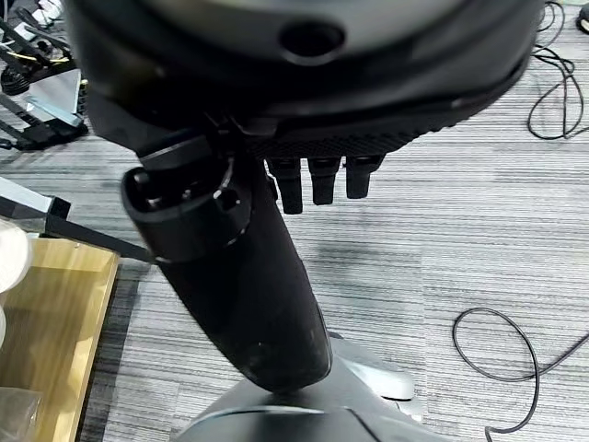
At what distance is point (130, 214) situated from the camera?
0.203ft

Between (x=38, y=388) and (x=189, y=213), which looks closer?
(x=189, y=213)

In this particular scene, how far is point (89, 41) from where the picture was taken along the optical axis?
0.150 ft

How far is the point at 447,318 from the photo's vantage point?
0.514 metres

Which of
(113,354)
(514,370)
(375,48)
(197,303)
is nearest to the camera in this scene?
(375,48)

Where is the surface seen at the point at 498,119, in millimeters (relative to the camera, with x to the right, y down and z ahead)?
(464, -248, 630)

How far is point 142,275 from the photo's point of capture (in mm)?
641

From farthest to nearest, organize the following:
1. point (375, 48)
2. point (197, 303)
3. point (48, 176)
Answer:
point (48, 176) → point (197, 303) → point (375, 48)

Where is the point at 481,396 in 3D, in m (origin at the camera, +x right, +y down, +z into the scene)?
(0.318, 0.283, 0.468)

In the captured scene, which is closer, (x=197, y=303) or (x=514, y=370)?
(x=197, y=303)

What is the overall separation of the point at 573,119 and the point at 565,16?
0.324 meters

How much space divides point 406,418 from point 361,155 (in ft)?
0.346

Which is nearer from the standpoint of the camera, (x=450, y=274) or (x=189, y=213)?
(x=189, y=213)

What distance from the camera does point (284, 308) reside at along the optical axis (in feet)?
0.278

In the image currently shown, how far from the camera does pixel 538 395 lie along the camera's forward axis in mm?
456

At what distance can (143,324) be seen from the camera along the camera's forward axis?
60.4 centimetres

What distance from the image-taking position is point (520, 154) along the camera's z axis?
59.7 centimetres

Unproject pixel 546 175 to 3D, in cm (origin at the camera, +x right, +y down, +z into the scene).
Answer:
(52.3, -11.1, 57.4)

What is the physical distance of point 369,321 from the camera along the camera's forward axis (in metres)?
0.531

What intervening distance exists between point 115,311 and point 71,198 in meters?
0.369

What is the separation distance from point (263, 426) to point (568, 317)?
633mm

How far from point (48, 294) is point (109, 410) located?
26.6 centimetres

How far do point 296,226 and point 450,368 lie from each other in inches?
15.33
